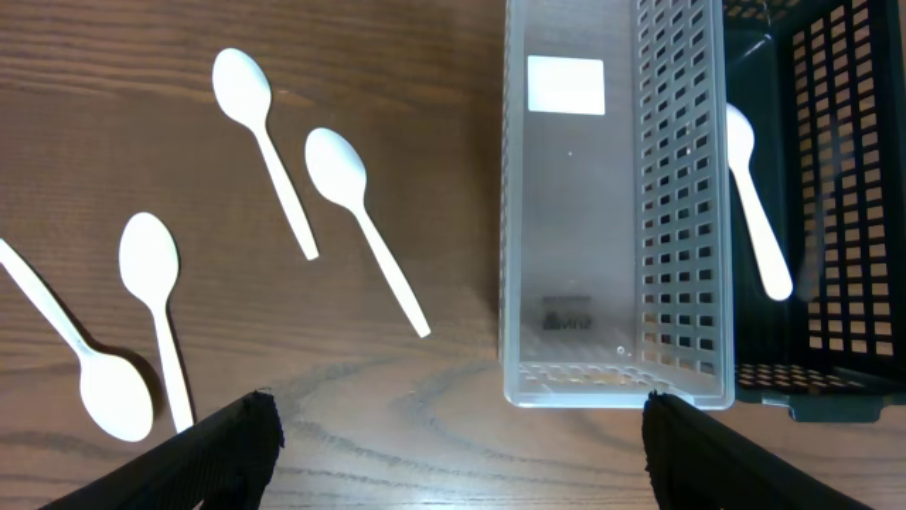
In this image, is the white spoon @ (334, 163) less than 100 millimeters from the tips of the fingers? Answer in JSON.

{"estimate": false}

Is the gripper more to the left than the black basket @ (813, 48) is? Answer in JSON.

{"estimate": true}

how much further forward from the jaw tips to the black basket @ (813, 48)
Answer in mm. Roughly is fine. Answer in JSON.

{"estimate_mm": 301}

